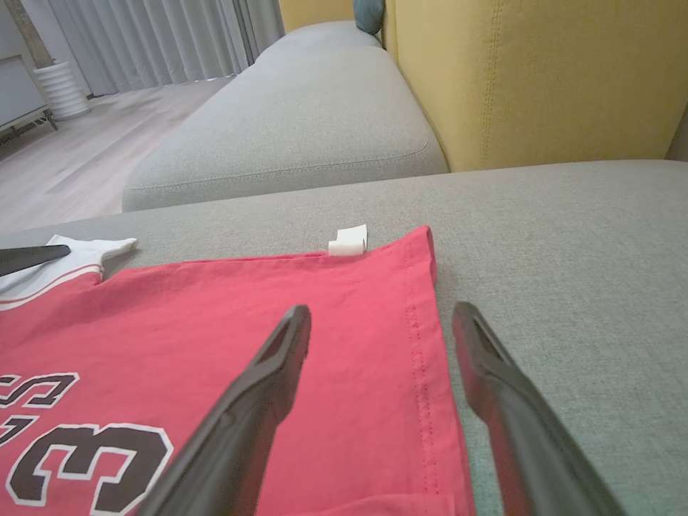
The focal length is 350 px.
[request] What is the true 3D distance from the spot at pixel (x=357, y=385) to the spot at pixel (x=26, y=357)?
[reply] About 23.1 centimetres, straight-line.
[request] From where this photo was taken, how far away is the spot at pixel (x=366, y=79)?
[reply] 90.9 centimetres, roughly.
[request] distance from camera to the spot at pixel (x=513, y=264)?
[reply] Looks like 24.4 centimetres.
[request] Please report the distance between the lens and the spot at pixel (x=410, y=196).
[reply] Its depth is about 35.8 centimetres.
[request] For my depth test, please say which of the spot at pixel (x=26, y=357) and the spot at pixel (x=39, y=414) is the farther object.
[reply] The spot at pixel (x=26, y=357) is more distant.
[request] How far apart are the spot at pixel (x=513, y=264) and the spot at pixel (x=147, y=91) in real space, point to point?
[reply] Somewhere around 399.3 centimetres.
